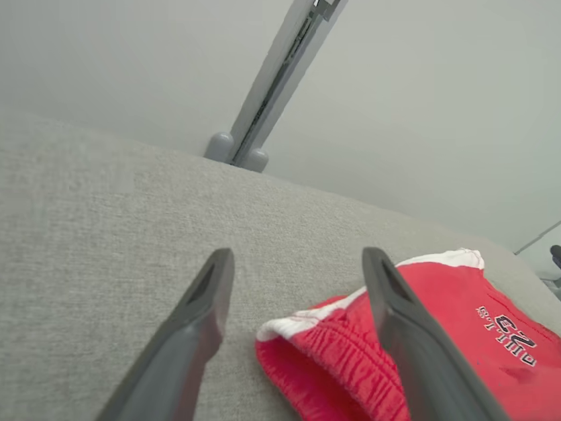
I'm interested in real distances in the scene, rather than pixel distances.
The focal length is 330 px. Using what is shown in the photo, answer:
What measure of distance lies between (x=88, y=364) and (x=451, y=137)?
0.767 meters

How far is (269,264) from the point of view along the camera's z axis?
21.2 cm

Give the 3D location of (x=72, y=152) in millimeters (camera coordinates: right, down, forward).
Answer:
(-124, -35, 207)

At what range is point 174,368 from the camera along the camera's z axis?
0.066 metres

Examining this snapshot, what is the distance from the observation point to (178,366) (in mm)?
67

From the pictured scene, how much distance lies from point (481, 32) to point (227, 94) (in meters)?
0.443

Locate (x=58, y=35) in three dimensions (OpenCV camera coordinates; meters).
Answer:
(-0.268, -0.213, 0.423)

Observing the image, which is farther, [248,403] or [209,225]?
[209,225]

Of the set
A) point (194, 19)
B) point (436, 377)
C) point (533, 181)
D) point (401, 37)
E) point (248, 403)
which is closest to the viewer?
point (436, 377)

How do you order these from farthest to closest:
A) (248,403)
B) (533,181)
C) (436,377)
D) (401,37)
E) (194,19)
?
(533,181) → (401,37) → (194,19) → (248,403) → (436,377)

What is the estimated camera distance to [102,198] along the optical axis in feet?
0.615

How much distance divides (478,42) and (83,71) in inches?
24.61

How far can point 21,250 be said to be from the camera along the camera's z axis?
0.461 feet

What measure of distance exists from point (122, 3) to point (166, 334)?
0.472 m

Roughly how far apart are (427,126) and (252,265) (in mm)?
600

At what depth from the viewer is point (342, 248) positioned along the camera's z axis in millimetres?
278

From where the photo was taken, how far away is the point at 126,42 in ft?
1.476

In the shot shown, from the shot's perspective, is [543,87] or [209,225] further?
[543,87]

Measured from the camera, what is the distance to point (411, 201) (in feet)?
2.703

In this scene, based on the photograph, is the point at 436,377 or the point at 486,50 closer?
the point at 436,377

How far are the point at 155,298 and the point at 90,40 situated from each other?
0.421 meters

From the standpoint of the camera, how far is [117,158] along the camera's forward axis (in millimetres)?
223

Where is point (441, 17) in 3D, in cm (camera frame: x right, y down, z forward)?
(25.4, -30.7, 51.5)
